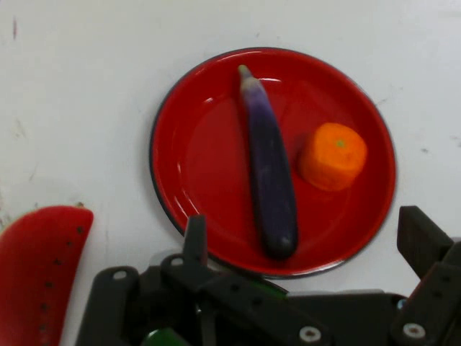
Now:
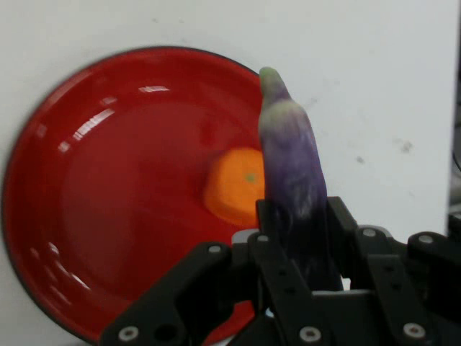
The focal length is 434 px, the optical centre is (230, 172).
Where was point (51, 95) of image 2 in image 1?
[190, 74]
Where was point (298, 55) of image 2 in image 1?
[372, 67]
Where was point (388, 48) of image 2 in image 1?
[445, 67]
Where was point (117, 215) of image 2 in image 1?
[227, 173]
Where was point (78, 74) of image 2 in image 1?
[210, 62]
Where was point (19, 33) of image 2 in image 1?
[159, 37]
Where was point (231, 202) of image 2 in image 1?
[324, 160]
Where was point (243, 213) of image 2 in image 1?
[333, 169]
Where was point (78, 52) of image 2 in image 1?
[201, 53]
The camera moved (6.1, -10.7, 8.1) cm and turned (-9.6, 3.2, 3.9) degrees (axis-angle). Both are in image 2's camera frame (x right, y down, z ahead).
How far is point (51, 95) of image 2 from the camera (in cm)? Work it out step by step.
Match in image 1: (190, 74)
Lens distortion: small
Corrected for the turn = (190, 74) rotated by (9.6, -3.2, -3.9) degrees = (153, -3)
Shift in x = 153 − 51 = 102 px
Pixels from centre = 153 − 230 = -77 px
Depth = (focal length × move right − pixels from centre × move ahead) ÷ shift = (434 × 6.1 − (-77) × 8.1) ÷ 102 = (2647.4 − (-623.7)) ÷ 102 = 3271.1 ÷ 102 = 32.1 cm
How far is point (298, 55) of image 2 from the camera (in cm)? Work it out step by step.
Match in image 1: (372, 67)
Lens distortion: small
Corrected for the turn = (372, 67) rotated by (9.6, -3.2, -3.9) degrees = (343, -21)
Shift in y = -21 − 55 = -76 px
Pixels from centre = -21 − 172 = -193 px
Depth = (focal length × move down − pixels from centre × move ahead) ÷ shift = (434 × (-10.7) − (-193) × 8.1) ÷ (-76) = (-4643.8 − (-1563.3)) ÷ (-76) = -3080.5 ÷ (-76) = 40.5 cm
